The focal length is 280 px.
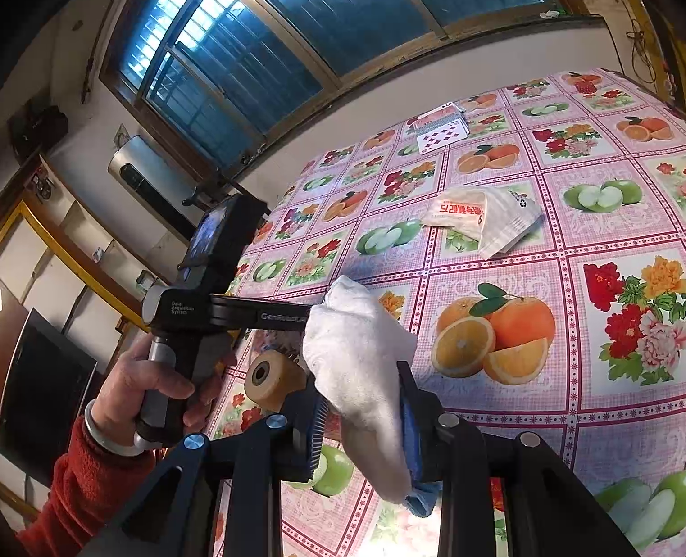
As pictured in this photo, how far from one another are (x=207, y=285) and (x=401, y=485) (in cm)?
16.7

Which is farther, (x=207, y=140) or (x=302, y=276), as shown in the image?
(x=207, y=140)

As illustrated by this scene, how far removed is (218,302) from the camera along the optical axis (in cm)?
17.6

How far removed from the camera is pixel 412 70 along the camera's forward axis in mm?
957

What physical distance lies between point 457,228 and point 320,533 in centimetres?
28.4

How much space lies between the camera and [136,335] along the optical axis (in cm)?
170.4

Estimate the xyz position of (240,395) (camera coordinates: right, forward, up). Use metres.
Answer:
(-0.129, 0.306, -0.142)

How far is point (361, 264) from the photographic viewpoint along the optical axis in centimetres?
31.8

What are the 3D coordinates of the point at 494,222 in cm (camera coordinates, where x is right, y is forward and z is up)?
(12.0, 19.4, 4.7)

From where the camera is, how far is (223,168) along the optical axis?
77.82 inches

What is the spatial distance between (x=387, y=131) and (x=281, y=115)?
1.306 m

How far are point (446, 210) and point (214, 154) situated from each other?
2.299 meters

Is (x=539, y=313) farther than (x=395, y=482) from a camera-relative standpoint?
Yes

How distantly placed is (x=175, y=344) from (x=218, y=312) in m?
0.047

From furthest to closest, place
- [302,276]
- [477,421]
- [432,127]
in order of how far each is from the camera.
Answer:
[432,127] > [302,276] > [477,421]

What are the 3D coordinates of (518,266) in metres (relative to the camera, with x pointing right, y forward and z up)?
(0.137, 0.187, 0.011)

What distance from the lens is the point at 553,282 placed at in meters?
0.159

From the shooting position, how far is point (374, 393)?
0.092m

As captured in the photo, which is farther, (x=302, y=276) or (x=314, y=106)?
(x=314, y=106)

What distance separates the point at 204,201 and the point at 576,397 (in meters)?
1.496

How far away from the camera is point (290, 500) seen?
0.170 m

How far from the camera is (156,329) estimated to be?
163 millimetres

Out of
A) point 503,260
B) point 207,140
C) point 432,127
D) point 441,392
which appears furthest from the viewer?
point 207,140
